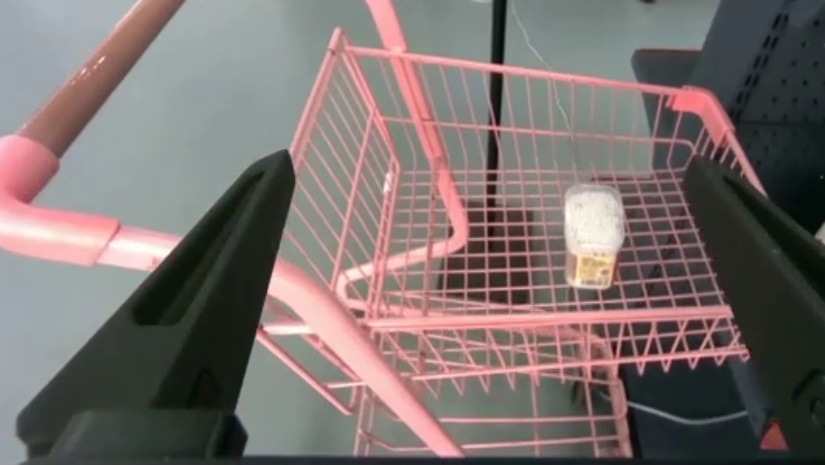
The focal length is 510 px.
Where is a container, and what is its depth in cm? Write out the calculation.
Pixel: (592, 223)
Opposite edges: (594, 184), (594, 288)
Apparent size = 288 - 184 = 104 px
Real size ~ 11.3 cm
Distance = focal length * real size / apparent size = 510 * 11.3 / 104 = 55.4 cm
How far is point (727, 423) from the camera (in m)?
0.886
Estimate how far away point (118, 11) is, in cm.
206.2
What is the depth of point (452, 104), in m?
1.694
